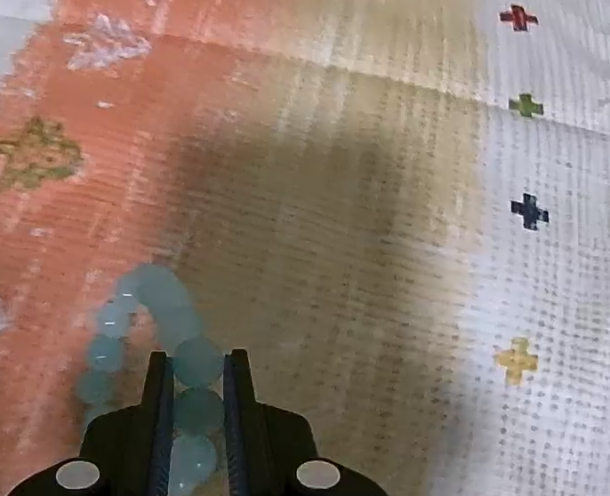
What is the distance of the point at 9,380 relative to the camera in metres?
0.156

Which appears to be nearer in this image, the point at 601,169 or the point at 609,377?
the point at 609,377

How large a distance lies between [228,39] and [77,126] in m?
0.078

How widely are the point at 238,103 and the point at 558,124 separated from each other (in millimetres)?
140

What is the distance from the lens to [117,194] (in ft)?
0.630

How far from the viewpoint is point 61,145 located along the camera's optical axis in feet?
0.656

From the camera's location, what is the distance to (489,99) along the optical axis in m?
0.224

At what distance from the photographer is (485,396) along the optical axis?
0.547ft

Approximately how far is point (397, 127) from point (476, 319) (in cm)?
8.2

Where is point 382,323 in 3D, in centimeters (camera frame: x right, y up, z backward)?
(2.6, -2.4, -17.6)

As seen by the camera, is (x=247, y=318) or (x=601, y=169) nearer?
(x=247, y=318)

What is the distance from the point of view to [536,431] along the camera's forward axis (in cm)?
16.1

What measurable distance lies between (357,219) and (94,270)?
94 mm

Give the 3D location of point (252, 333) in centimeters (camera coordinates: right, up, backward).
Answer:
(-1.6, -2.7, -17.1)

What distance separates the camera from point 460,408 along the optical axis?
165 mm

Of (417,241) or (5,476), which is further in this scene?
(417,241)

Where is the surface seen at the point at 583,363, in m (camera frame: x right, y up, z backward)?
(0.100, -0.040, -0.172)

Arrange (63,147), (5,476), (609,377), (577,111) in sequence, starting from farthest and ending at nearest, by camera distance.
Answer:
(577,111) → (63,147) → (609,377) → (5,476)

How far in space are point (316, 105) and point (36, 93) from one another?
0.122 metres

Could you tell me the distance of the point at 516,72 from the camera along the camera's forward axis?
9.18 inches

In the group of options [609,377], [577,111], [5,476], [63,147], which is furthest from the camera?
[577,111]

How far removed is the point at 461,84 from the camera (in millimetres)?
227

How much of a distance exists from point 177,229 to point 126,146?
0.144ft
